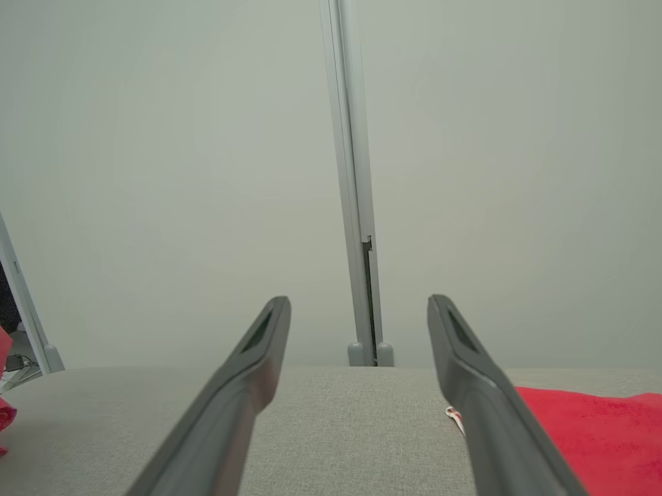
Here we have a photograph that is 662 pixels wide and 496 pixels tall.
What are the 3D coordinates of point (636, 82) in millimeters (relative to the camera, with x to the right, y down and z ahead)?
(539, -295, 571)

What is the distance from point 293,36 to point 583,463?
31.08 inches

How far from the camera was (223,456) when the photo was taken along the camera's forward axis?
60 mm

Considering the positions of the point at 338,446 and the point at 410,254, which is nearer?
the point at 338,446

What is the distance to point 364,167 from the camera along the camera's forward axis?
71.8 cm

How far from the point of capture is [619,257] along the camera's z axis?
632 millimetres

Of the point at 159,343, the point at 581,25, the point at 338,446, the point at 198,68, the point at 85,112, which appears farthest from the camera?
the point at 159,343

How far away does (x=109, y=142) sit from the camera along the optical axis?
85.3cm

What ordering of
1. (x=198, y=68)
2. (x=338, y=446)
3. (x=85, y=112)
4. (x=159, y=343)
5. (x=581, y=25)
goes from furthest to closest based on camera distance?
(x=159, y=343) > (x=85, y=112) > (x=198, y=68) > (x=581, y=25) > (x=338, y=446)

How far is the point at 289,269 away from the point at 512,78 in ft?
1.946

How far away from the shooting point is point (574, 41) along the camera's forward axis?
1.908 ft

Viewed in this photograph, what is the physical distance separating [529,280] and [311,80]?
60.6 centimetres

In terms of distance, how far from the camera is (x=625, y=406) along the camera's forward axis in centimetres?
27.1

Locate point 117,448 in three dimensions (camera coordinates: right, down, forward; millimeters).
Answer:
(-228, 214, 354)

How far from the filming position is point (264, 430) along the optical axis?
1.158 ft

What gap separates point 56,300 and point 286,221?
762 mm

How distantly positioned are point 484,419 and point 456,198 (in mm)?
674

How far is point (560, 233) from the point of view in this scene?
0.650 meters

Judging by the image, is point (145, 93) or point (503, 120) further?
point (145, 93)

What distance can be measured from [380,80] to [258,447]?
64.7cm

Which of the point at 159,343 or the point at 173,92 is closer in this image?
the point at 173,92

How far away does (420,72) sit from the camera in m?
0.653

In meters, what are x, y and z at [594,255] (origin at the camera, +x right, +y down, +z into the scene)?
(0.527, 0.014, 0.644)
